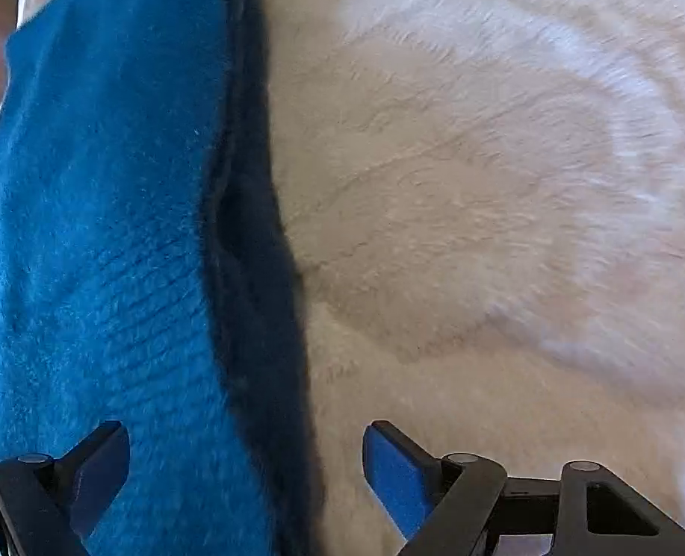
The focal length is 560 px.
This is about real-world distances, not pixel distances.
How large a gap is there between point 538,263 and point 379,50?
11.2 cm

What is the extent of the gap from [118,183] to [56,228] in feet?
0.173

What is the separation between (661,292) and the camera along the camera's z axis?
119 millimetres

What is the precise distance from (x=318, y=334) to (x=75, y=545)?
4.74 inches

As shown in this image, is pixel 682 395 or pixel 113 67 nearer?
pixel 682 395

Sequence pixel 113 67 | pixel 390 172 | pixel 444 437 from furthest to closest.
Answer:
pixel 113 67, pixel 390 172, pixel 444 437

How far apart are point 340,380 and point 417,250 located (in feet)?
0.149

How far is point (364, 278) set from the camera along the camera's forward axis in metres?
0.173

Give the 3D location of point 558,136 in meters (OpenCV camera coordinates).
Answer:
(0.064, -0.041, 0.150)

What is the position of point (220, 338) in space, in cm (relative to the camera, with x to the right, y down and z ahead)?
(-3.8, 1.9, 16.8)

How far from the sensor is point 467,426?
13.8cm

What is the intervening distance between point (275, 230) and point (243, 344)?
0.161ft

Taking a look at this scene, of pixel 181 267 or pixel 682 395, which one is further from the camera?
pixel 181 267

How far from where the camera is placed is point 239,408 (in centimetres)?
15.9

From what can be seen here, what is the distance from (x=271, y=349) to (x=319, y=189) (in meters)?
0.061

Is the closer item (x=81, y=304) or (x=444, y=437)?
(x=444, y=437)

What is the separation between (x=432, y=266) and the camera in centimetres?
16.1

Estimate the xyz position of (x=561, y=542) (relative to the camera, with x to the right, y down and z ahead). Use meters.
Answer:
(0.032, 0.036, 0.066)

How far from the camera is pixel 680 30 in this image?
0.445 ft

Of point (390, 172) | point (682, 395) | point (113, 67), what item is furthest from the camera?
point (113, 67)

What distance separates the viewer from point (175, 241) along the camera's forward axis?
191 millimetres

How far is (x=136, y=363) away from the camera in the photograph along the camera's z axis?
0.188 metres

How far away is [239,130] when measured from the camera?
214 millimetres
